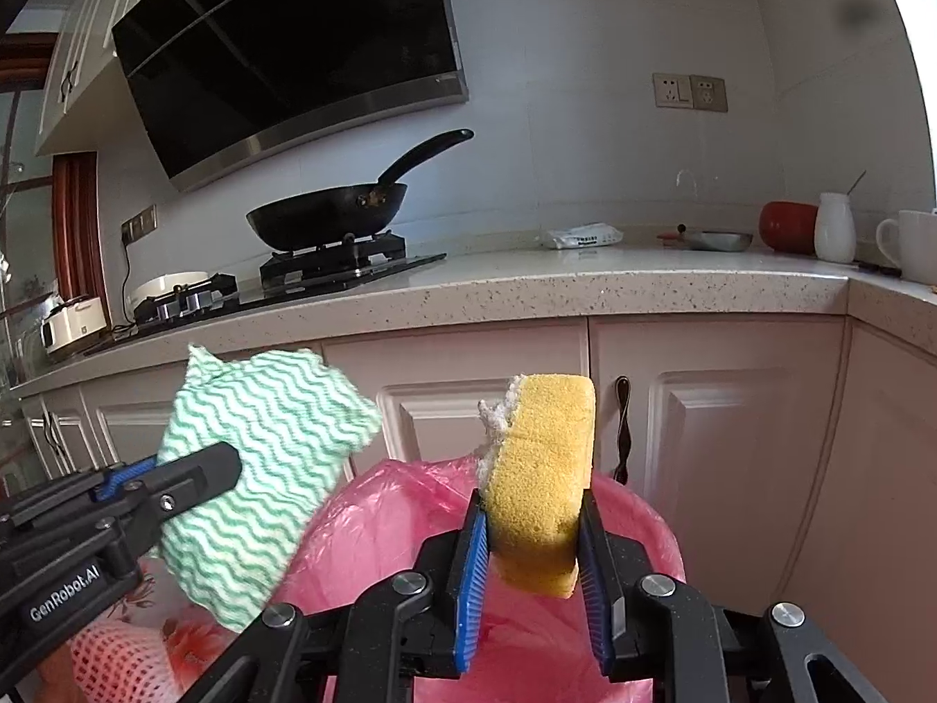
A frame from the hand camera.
**Question:** In image pixels, stepping by dx = x of the black wok minus x of the yellow sponge moves you which way, left or right?
**Answer:** left

**Question:** If I poke the left side of the black wok, as seen in the image, does it move closer to the yellow sponge?
**Answer:** yes

